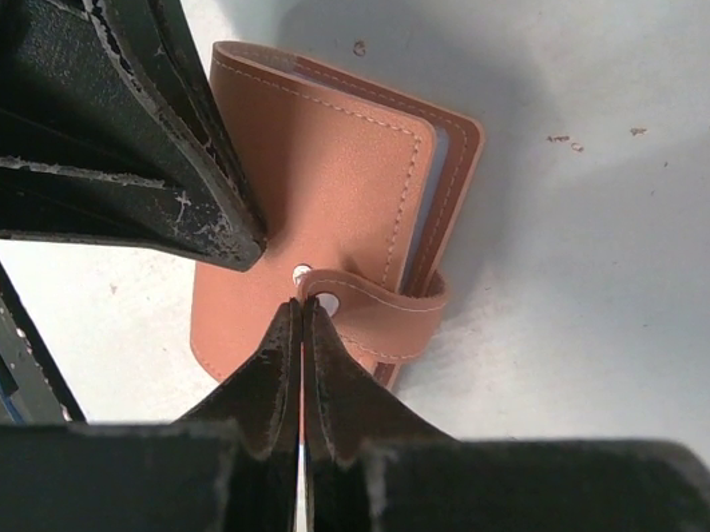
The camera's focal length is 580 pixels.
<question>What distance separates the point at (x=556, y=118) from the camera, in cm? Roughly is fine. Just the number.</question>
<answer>14</answer>
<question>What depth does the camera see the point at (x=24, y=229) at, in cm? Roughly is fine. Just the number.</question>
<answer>13</answer>
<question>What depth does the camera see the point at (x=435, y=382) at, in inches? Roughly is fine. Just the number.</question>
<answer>7</answer>
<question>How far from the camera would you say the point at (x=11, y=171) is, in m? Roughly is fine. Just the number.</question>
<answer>0.12</answer>
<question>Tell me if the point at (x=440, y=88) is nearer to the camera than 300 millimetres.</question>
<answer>Yes.</answer>
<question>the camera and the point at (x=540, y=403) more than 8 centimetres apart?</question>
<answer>Yes.</answer>
